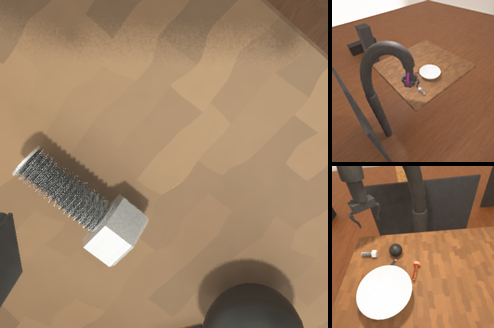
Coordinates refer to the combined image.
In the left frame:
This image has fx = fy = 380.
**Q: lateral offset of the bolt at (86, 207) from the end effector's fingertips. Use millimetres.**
60 millimetres left

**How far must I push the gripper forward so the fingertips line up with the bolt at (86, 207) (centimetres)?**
10.3 centimetres

